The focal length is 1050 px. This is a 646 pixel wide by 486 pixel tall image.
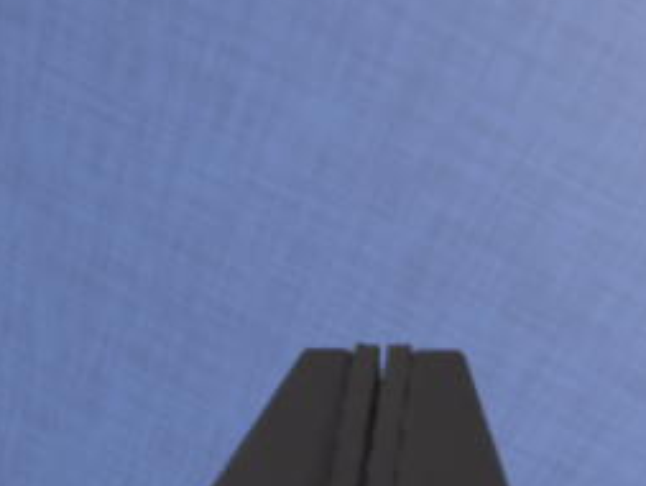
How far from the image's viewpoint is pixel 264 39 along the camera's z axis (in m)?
0.327

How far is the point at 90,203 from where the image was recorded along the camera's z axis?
1.277ft

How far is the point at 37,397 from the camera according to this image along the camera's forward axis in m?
0.456

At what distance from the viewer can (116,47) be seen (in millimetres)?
350

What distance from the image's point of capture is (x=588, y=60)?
28.9 cm
